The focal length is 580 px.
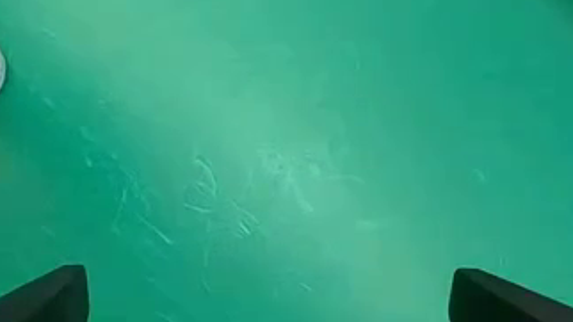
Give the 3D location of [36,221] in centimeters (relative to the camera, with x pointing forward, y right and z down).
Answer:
(35.6, -16.2, 3.9)

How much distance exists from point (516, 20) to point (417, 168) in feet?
0.38

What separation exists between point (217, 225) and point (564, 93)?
0.736 ft

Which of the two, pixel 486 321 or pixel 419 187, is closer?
pixel 486 321

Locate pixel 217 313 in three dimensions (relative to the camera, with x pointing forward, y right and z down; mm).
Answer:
(337, -41, 91)

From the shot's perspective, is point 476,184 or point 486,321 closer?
point 486,321

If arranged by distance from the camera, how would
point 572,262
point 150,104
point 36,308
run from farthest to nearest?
point 150,104 → point 572,262 → point 36,308

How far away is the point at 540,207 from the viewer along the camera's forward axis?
13.77 inches

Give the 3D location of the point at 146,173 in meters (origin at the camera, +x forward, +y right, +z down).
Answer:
(0.363, -0.090, 0.008)

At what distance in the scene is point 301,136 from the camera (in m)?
0.37

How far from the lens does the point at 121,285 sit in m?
0.34

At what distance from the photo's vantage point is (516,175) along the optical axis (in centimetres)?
35.6

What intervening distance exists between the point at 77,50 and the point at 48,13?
1.51 inches

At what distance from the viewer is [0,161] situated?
0.37 metres

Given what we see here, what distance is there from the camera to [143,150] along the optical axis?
1.205 ft

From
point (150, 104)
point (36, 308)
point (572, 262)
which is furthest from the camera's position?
point (150, 104)

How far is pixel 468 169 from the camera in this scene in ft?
1.17

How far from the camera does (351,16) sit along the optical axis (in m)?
0.39

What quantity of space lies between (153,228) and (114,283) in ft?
0.14

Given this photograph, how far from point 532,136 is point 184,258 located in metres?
0.22

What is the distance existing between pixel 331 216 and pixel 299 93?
8.2 centimetres

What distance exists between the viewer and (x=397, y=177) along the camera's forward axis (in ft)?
1.17
